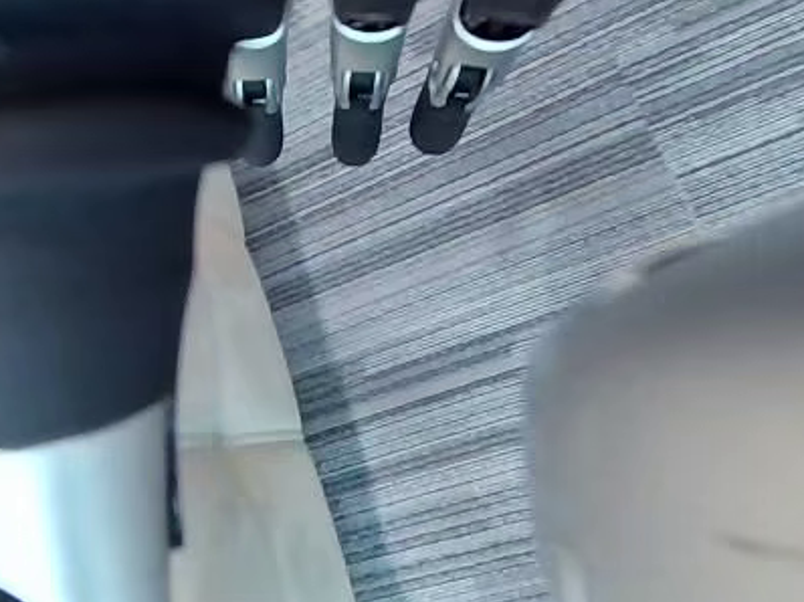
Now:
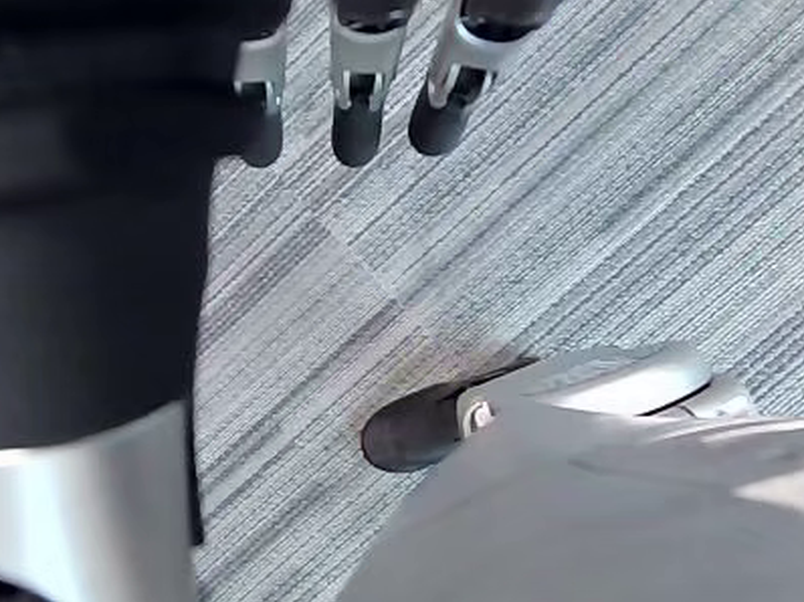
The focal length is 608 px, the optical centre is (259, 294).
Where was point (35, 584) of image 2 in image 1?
moved
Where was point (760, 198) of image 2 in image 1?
out of view
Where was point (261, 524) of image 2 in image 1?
[451, 439]
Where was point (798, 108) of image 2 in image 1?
out of view
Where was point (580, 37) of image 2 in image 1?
out of view
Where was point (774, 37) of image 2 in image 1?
out of view
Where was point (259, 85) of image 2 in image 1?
on the gripper
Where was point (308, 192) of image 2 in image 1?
[638, 103]
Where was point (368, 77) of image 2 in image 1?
on the gripper
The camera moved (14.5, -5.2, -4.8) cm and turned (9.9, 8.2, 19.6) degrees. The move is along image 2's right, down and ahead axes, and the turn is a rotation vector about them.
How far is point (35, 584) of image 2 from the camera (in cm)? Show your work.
In image 1: it moved, so can't triangulate
Depth by eye: about 6.1 cm
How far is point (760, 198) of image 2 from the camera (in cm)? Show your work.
In image 1: out of view, so can't triangulate
Depth by eye: about 54.0 cm
